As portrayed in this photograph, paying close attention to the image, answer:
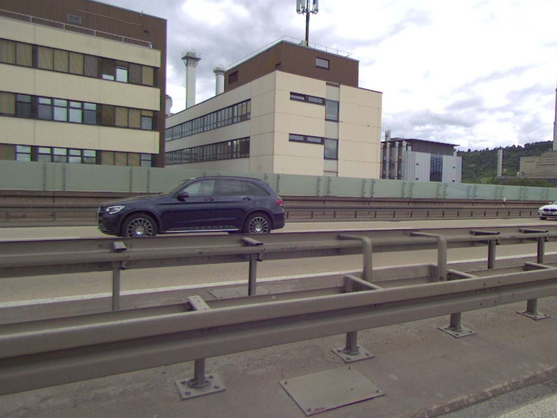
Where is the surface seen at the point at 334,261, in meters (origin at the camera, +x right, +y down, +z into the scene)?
(1.00, 0.88, 7.10)

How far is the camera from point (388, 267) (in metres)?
6.15

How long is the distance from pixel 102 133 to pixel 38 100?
5576mm

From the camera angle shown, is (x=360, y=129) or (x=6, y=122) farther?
(x=360, y=129)

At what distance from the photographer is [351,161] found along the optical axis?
4598 centimetres

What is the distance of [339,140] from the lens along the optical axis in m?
44.9

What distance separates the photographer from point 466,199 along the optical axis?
1041 inches

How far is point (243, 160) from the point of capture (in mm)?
46301

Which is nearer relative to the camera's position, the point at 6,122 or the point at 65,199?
the point at 65,199

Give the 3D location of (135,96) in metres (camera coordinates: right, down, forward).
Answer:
(-13.98, -10.69, 41.60)

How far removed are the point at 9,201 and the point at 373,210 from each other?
15.9m

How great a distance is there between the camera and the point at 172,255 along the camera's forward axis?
4405 mm

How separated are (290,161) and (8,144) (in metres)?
24.5

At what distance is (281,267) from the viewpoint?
6.44 metres

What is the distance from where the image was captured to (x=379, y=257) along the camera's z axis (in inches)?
298

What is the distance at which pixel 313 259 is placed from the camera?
24.0 feet

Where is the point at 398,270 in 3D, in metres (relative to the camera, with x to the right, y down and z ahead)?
(1.77, 0.87, 5.83)

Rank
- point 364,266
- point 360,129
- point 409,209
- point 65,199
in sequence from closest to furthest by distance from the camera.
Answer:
point 364,266, point 65,199, point 409,209, point 360,129

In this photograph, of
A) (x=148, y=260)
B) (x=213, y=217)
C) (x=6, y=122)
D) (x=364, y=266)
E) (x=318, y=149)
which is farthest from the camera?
(x=318, y=149)

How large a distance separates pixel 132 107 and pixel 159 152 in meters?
6.09

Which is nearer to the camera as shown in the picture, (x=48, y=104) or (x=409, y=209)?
(x=409, y=209)

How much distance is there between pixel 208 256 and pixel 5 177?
47.3 ft

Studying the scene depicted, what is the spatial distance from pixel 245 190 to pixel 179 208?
2.26 meters
